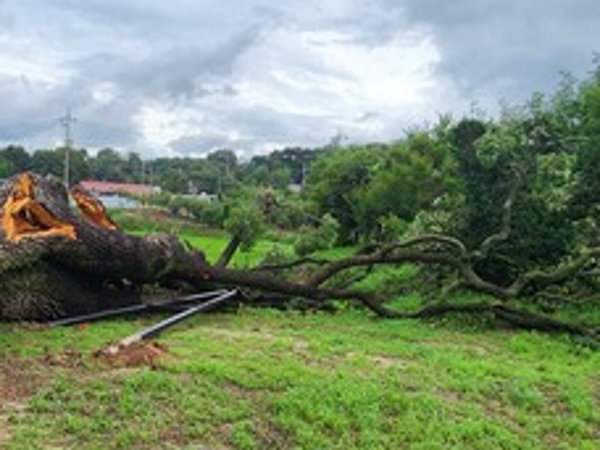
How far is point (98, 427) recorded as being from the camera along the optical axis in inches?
126

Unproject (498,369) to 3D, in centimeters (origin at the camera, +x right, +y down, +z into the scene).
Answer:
(142, 107, 550)

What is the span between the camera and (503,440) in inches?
151

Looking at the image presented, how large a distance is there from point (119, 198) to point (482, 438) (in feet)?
134

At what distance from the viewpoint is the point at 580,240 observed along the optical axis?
9780 mm

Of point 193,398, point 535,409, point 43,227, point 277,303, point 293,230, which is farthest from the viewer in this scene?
point 293,230

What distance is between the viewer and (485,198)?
1045 centimetres

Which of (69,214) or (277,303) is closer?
(69,214)

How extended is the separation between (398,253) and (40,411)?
6.98 meters

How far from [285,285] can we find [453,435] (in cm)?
512

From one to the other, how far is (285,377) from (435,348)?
2.39 meters

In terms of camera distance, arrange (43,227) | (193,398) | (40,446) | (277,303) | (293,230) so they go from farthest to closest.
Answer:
(293,230) → (277,303) → (43,227) → (193,398) → (40,446)

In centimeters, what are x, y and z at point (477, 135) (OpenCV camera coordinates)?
(264, -138, 1139)

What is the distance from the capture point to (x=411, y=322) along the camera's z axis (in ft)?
27.6

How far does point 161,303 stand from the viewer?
7.44 m

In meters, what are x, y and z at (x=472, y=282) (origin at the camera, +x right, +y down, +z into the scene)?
(2.04, 0.71, 9.05)

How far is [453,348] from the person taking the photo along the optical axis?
6.55m

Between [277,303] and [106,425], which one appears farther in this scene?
[277,303]

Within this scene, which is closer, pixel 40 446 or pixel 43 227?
pixel 40 446

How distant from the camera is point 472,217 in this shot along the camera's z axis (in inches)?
413

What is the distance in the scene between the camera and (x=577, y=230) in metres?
10.1

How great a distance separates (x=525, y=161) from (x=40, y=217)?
6.79 metres

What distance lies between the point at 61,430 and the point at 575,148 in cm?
985
